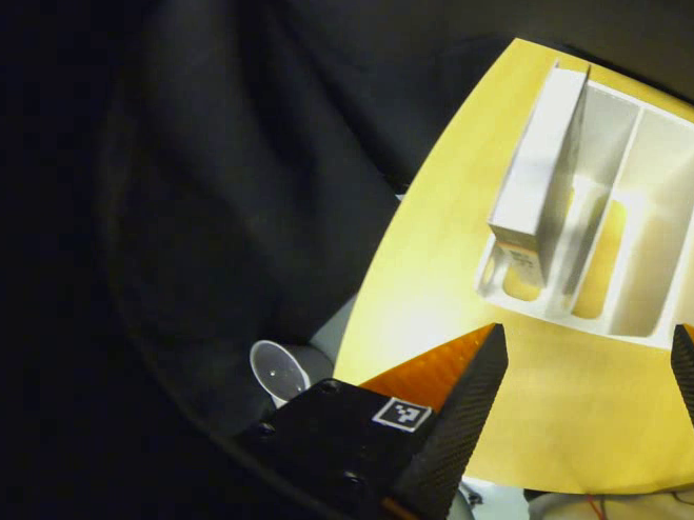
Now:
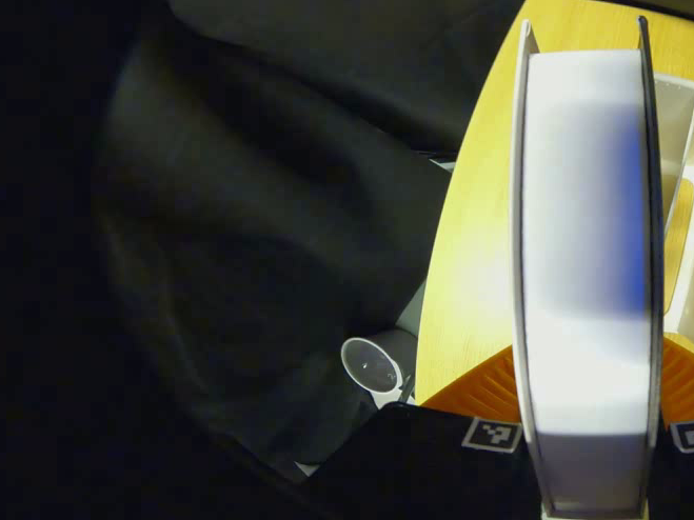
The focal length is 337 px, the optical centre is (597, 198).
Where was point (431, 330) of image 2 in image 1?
[360, 310]
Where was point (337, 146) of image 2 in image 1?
[313, 130]
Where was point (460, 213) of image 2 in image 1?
[415, 203]
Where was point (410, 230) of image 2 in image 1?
[344, 241]
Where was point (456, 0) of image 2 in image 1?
[460, 27]
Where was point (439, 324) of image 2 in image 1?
[369, 306]
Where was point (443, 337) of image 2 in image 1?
[370, 320]
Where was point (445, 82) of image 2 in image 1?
[422, 101]
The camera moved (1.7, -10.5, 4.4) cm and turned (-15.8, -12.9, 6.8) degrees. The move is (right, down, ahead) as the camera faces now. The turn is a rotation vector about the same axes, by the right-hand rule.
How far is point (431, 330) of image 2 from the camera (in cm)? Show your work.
Match in image 1: (360, 310)
Lens distortion: too large to triangulate
Depth by eye ~ 36.1 cm
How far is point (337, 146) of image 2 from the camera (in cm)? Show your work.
Match in image 1: (313, 130)
Lens distortion: too large to triangulate
Depth by eye ~ 42.2 cm
